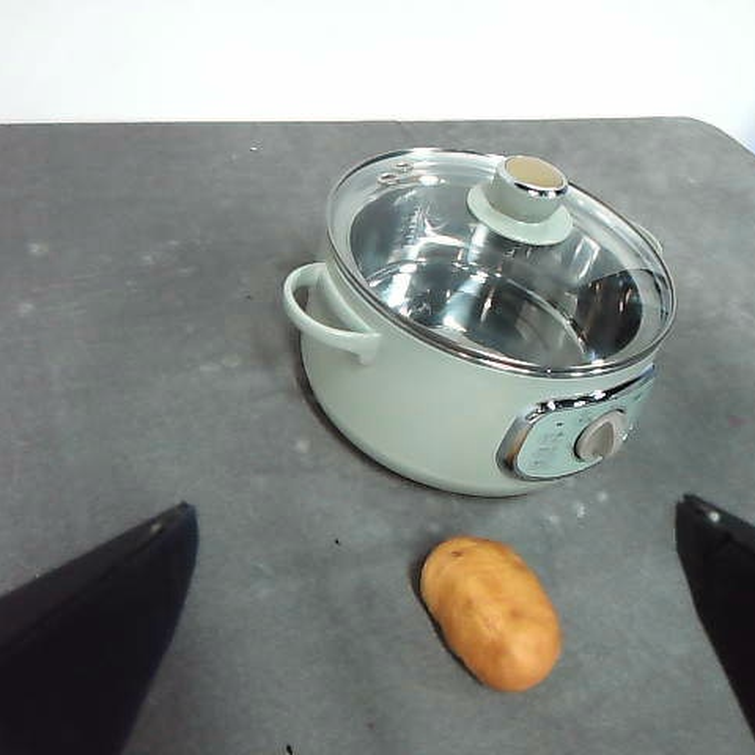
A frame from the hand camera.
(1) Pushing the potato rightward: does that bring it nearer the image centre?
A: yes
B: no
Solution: B
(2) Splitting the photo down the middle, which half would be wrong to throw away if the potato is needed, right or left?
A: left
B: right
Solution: B
